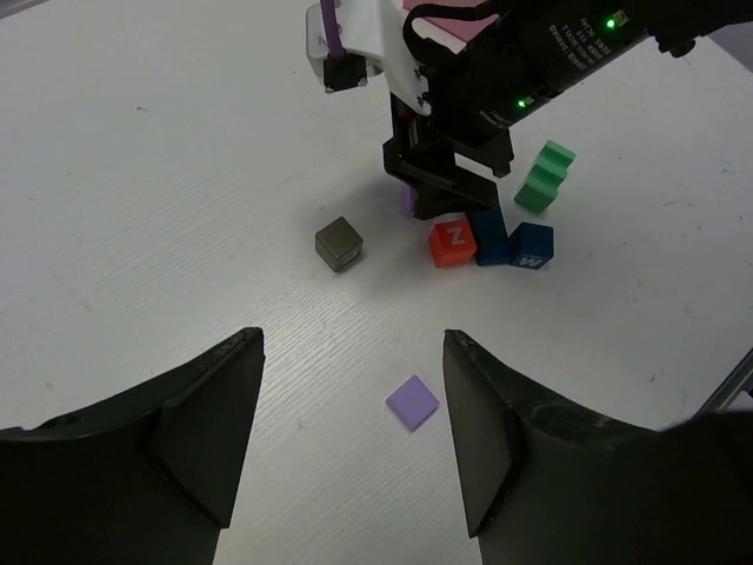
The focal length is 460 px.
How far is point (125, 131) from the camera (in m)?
0.42
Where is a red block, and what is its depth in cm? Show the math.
Location: (451, 240)
Opposite edges: (431, 247), (473, 239)
Size in the image = √((473 − 431)² + (247 − 239)²) = 43 px
True size ≈ 3.5 cm
Distance = focal length × true size / size in the image = 460 × 3.5 / 43 = 37.4 cm
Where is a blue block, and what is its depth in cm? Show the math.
Location: (532, 241)
Opposite edges: (532, 224), (532, 268)
Size in the image = 268 − 224 = 44 px
True size ≈ 4.0 cm
Distance = focal length × true size / size in the image = 460 × 4.0 / 44 = 41.8 cm
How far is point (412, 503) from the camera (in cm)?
34.3
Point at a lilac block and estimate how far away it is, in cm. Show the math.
Location: (412, 403)
Opposite edges: (397, 417), (428, 390)
Size in the image = √((428 − 397)² + (417 − 390)²) = 41 px
True size ≈ 3.2 cm
Distance = focal length × true size / size in the image = 460 × 3.2 / 41 = 35.9 cm
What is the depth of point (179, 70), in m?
0.45
